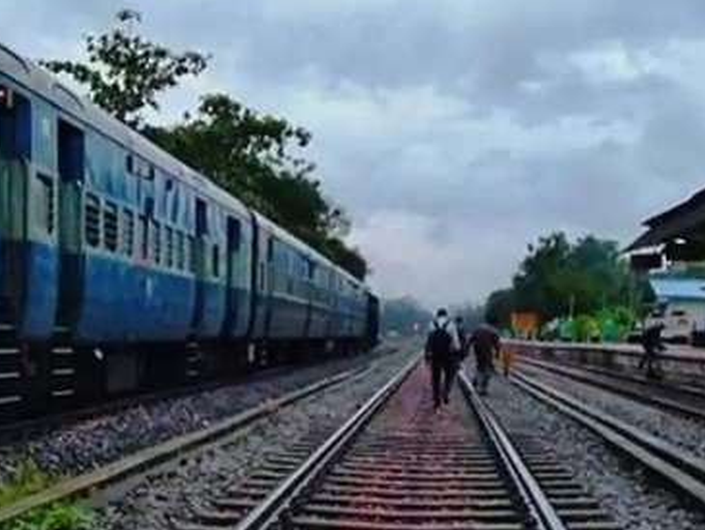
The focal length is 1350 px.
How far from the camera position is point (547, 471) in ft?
37.8

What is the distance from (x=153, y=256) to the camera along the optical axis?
1723 centimetres

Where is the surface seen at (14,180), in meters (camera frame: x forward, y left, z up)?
(11.62, 2.87, 0.71)

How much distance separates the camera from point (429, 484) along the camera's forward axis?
34.6 feet

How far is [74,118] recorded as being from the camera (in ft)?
44.2

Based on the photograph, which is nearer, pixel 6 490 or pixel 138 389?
pixel 6 490

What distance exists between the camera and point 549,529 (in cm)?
765

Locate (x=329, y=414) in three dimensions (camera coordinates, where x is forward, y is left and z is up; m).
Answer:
(18.37, 0.32, -2.04)

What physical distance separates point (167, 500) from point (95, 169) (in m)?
5.71

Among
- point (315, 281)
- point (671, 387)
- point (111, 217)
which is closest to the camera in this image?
point (111, 217)

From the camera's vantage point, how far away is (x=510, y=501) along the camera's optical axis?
370 inches

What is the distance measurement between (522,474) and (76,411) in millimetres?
7115

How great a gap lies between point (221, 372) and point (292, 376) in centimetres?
342

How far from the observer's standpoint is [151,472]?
10718 mm

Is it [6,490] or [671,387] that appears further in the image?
[671,387]

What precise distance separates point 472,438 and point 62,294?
486 cm

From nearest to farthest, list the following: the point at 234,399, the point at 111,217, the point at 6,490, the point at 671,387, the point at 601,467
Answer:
the point at 6,490, the point at 601,467, the point at 111,217, the point at 234,399, the point at 671,387

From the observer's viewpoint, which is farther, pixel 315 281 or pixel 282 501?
pixel 315 281

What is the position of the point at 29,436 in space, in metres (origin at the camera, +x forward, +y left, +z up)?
(12.49, 2.97, -1.58)

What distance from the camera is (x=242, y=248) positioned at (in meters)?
25.4

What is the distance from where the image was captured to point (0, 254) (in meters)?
11.6

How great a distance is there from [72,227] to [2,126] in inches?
71.5

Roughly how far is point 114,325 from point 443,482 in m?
5.90
